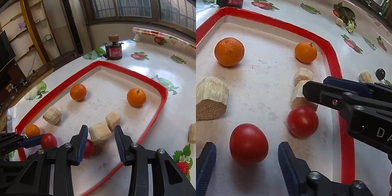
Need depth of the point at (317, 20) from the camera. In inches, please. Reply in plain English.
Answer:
The depth of the point at (317, 20) is 17.0 in.
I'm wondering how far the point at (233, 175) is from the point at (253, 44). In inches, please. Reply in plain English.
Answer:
The estimated distance from the point at (233, 175) to the point at (253, 44) is 7.3 in.
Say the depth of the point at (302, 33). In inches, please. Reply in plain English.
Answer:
The point at (302, 33) appears at a camera distance of 10.5 in.
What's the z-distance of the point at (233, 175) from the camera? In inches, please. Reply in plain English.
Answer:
From the viewpoint of this photo, the point at (233, 175) is 4.4 in away.
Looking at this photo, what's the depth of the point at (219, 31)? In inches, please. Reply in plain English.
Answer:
The camera depth at the point at (219, 31) is 8.5 in.
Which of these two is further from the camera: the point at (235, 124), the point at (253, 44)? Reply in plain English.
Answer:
Ranking the point at (235, 124) and the point at (253, 44) by depth, the farther comes out as the point at (253, 44).
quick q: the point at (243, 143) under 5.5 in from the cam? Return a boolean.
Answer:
true
